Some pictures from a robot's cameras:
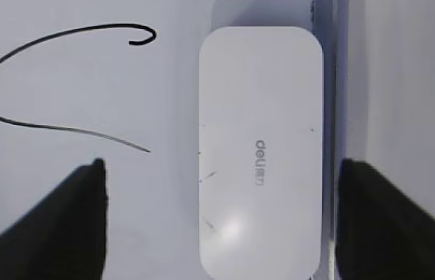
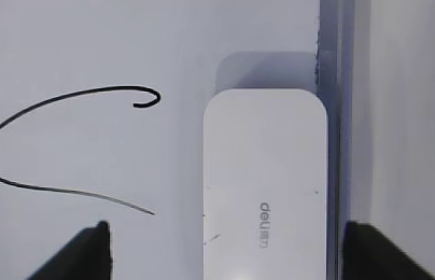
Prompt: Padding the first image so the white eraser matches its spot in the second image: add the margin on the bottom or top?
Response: top

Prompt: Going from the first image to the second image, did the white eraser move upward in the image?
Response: no

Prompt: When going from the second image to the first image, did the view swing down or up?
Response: down

